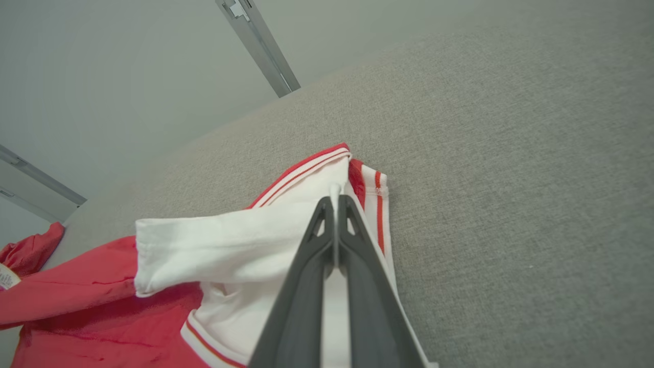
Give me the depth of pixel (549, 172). about 145 mm
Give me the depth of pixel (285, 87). about 712 mm
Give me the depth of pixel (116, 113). about 739 mm
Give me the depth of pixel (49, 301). about 193 mm
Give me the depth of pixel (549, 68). about 196 mm
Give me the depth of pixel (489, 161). about 164 mm
